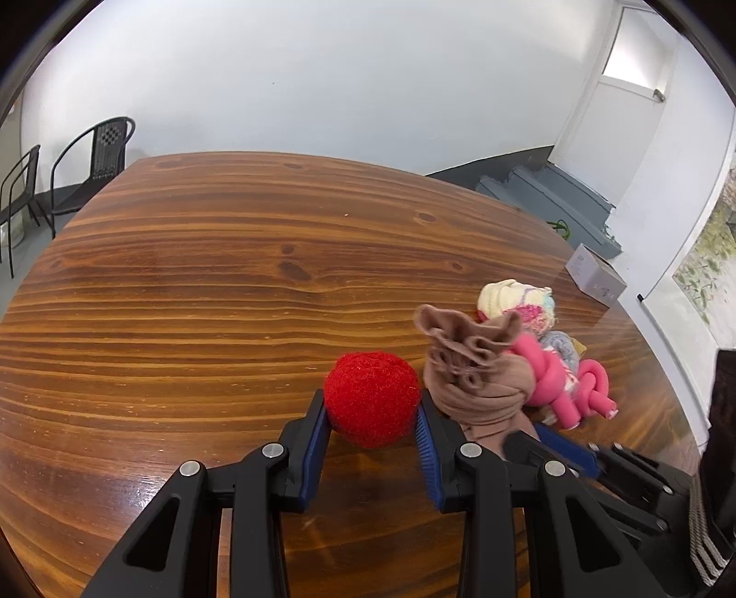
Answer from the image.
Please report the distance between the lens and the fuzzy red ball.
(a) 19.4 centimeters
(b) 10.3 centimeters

b

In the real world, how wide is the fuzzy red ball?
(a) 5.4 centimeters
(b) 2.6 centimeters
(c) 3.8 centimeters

c

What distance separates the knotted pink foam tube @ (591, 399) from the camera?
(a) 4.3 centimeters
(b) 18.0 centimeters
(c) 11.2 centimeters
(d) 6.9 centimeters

b

